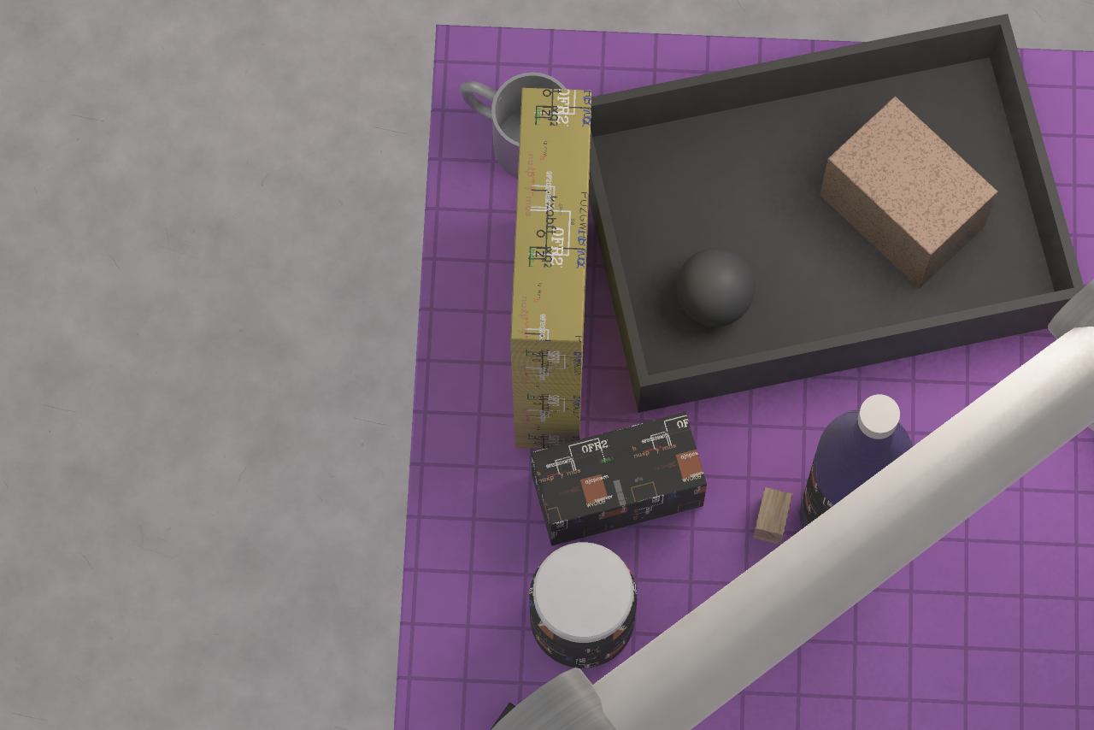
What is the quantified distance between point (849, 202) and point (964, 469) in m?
0.593

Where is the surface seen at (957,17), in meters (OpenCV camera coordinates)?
(0.493, -0.417, 3.800)

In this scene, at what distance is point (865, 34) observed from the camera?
379.4cm

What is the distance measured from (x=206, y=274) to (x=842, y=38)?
0.809 meters

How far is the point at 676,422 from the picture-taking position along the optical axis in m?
2.606

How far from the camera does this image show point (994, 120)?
9.050ft

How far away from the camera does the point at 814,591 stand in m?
2.080

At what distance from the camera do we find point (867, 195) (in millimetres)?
2645

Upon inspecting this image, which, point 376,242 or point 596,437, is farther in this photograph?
point 376,242

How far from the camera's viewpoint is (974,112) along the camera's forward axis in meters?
2.761

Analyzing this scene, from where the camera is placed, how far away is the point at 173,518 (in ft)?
11.868

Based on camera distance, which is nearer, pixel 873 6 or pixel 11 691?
pixel 11 691

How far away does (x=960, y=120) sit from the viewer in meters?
2.759

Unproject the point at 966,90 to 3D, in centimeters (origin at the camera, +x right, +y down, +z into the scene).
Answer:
(36.6, -24.0, 276.7)

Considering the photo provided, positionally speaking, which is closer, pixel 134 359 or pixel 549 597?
pixel 549 597

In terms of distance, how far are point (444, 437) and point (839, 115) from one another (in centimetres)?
44.8

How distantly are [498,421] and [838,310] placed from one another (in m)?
0.306
